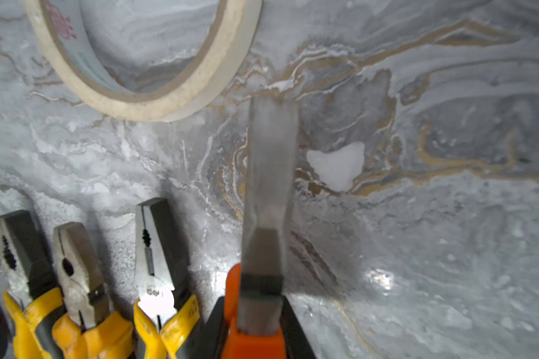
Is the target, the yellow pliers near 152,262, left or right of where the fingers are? left
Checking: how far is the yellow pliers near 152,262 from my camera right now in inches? 3.9 inches
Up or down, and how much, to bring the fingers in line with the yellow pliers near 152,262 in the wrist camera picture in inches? 0.6 inches up
